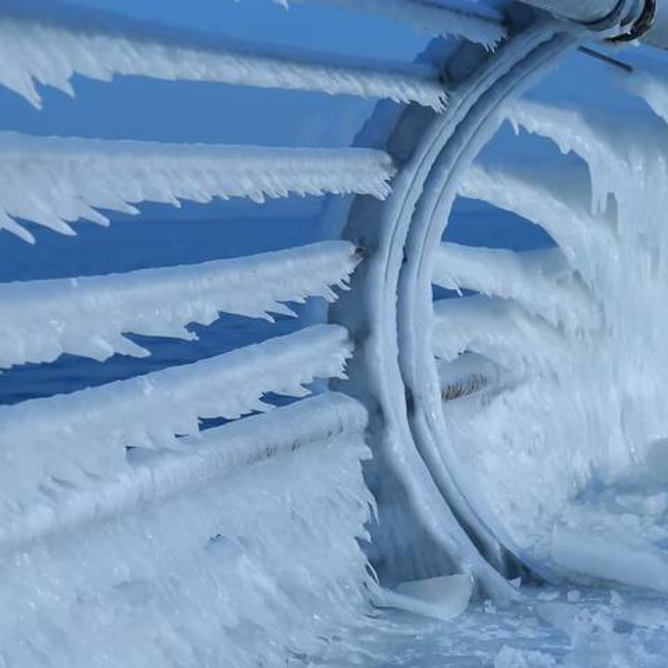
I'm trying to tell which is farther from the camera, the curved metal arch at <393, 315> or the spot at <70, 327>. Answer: The curved metal arch at <393, 315>.
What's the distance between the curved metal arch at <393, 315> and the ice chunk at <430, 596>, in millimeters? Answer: 552 millimeters.
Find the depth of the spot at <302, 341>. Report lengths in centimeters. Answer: 330.1 centimeters.
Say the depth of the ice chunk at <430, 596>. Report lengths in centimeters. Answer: 332.5 centimeters.
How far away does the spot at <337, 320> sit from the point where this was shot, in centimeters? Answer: 343.5 centimeters.
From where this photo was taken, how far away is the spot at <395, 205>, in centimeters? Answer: 335.7 centimeters.
